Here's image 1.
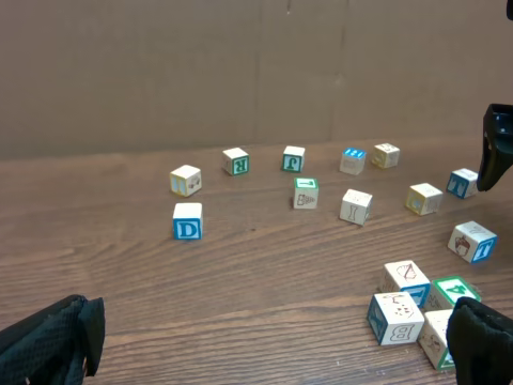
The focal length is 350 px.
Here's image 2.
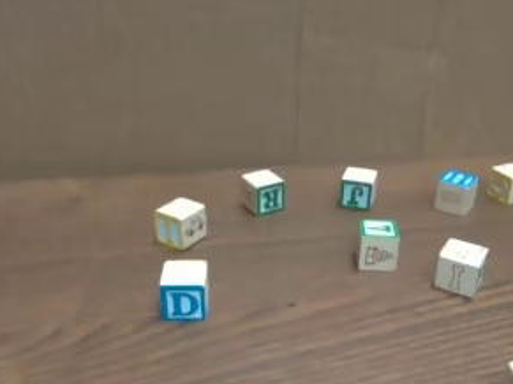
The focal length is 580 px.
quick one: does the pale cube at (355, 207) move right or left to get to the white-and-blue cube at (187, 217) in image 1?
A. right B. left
B.
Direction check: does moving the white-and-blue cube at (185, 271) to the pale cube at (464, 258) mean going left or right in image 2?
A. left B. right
B.
